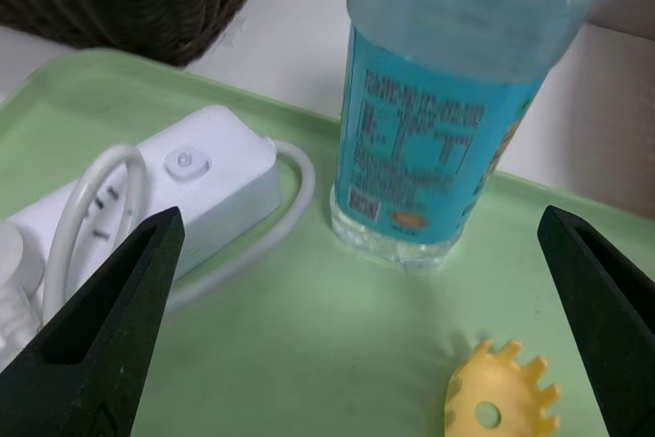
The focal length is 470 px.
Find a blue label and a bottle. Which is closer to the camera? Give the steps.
Blue label: at (428, 121), depth ≈ 13.0 cm
Bottle: at (461, 42), depth ≈ 10.8 cm
Depths: 10.8 < 13.0
Closer to the camera: bottle
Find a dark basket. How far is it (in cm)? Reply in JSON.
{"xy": [157, 18], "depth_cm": 23.0}
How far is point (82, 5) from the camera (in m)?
0.226
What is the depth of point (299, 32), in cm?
29.5
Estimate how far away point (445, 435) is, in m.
0.163
